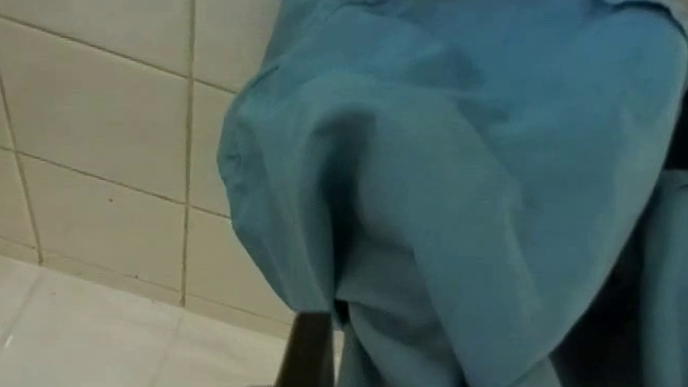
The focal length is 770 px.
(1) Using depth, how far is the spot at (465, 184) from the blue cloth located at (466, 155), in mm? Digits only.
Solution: 10
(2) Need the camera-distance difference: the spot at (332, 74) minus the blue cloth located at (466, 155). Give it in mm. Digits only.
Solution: 46
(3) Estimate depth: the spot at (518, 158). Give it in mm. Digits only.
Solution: 241
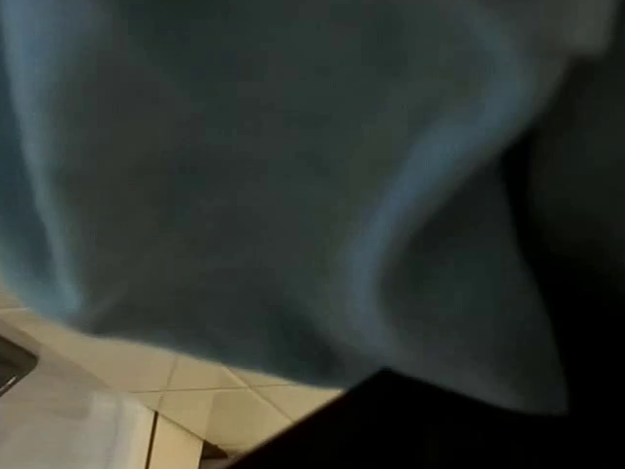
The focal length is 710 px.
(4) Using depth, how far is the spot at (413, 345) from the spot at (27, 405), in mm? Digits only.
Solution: 462
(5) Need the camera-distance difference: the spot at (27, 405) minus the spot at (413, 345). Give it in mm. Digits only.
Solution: 407
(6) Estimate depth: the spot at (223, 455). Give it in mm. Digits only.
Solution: 544
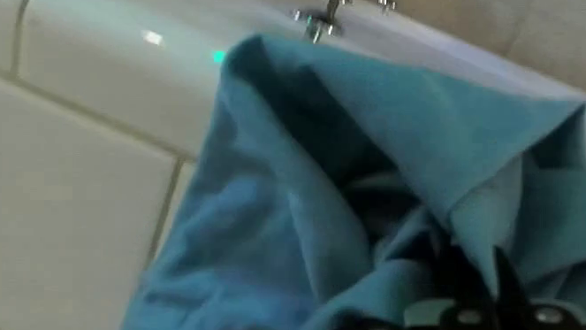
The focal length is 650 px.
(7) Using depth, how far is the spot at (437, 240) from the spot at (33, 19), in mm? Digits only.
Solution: 178
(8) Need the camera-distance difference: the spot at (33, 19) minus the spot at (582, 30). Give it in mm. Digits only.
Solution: -885
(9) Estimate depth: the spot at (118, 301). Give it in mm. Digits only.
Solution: 275
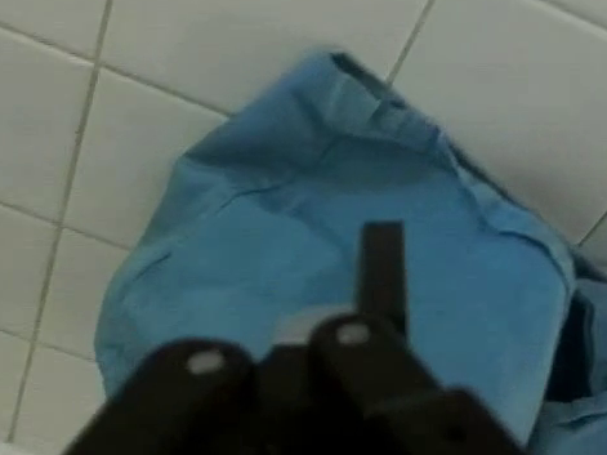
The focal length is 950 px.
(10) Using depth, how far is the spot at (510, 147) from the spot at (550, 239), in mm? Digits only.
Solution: 46
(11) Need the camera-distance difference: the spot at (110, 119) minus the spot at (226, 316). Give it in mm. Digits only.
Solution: 60
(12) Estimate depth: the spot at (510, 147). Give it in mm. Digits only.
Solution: 380
